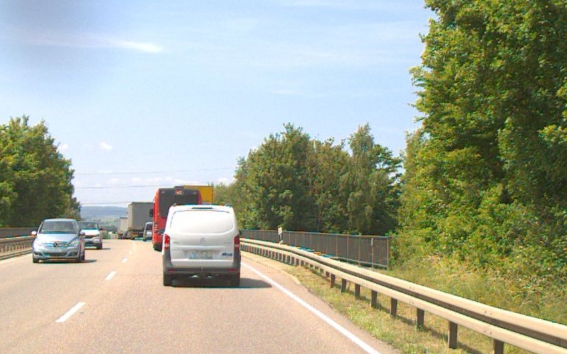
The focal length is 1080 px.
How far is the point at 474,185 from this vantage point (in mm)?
26207

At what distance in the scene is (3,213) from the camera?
73.5 m

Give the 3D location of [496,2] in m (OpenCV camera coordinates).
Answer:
(3.25, -2.54, 16.78)

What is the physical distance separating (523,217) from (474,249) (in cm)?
473

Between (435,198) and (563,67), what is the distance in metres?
14.4

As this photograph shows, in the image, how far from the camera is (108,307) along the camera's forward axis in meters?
19.1

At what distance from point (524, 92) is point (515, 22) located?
3.33m

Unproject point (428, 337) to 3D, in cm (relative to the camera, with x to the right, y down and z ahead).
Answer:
(191, 202, 1426)

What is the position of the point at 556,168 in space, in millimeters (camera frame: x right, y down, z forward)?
(4620, -124, 18551)

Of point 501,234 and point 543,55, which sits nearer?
point 543,55

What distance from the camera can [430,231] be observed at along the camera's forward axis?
2846 cm

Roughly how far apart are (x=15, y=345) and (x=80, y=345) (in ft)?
2.71

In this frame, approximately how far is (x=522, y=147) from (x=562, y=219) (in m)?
2.60

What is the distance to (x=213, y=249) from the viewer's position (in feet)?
81.1

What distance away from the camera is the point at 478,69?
19.0 metres

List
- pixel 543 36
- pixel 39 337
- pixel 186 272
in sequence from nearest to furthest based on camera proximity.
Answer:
1. pixel 39 337
2. pixel 543 36
3. pixel 186 272

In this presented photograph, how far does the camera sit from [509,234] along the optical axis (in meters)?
24.6

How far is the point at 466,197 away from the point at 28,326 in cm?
1469

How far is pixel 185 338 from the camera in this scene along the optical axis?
1423 centimetres

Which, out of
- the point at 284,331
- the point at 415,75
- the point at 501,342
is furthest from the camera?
the point at 415,75

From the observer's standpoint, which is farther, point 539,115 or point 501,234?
point 501,234

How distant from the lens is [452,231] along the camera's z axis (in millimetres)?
27500
